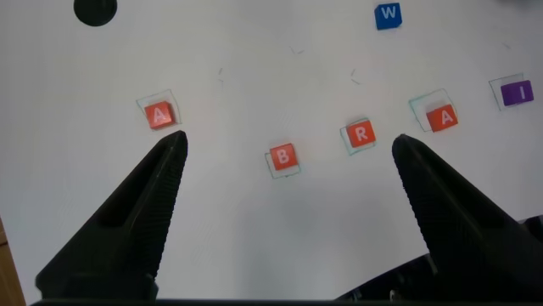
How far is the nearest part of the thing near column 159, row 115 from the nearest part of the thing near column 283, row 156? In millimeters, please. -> 132
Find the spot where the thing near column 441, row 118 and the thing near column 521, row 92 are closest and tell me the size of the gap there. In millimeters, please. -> 82
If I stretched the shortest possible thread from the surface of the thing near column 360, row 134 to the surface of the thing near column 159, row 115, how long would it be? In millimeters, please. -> 230
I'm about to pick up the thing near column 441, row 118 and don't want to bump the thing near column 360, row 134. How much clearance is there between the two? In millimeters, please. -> 81
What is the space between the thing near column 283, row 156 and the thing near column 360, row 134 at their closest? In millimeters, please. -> 75
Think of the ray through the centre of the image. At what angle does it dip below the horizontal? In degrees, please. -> 86
